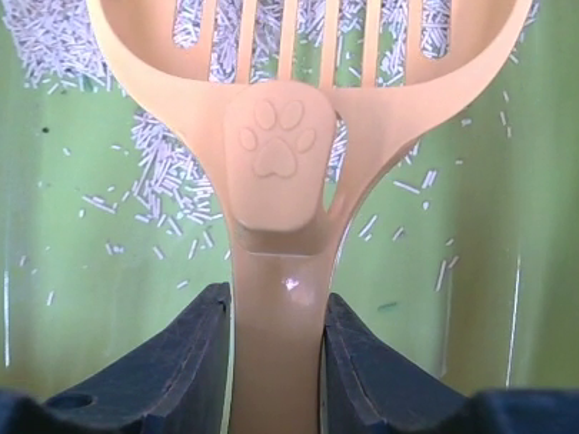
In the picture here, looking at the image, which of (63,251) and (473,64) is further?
(63,251)

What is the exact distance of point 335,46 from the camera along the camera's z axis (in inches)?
5.31

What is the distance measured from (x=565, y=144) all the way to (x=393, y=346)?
108 millimetres

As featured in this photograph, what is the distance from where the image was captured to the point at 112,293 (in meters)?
0.246

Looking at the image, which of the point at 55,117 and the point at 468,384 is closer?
the point at 468,384

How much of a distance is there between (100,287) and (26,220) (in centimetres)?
4.6

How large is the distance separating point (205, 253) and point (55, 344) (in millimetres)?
80

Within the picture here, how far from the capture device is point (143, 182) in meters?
0.247

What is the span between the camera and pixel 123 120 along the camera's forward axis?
249mm

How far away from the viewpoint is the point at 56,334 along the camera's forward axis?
0.247m

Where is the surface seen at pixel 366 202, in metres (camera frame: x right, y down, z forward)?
(0.032, -0.006, 0.237)

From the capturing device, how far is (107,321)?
24.6cm

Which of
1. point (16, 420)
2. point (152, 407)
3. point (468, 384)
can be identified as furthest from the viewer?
point (468, 384)

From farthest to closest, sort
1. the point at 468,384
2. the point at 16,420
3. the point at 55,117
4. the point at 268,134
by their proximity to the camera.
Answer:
the point at 55,117 > the point at 468,384 > the point at 268,134 > the point at 16,420

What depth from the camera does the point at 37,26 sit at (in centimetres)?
24.7

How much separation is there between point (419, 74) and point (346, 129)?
0.024 metres

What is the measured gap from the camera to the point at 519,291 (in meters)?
0.229

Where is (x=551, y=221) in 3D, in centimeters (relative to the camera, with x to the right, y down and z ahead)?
(10.6, 0.2, 22.8)

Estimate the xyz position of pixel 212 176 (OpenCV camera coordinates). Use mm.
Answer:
(-16, -8, 117)

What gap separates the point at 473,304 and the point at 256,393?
14.6 centimetres

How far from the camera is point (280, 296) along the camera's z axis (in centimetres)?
11.2

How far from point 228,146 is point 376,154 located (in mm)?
34

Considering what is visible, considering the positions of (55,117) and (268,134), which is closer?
(268,134)
